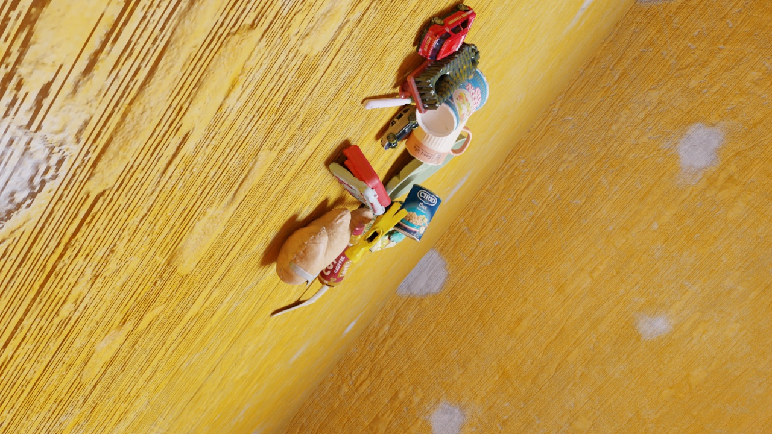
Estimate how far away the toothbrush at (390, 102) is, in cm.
84.4
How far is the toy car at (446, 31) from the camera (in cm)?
79.4
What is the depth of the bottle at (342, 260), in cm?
116.6
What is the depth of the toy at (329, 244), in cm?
96.0
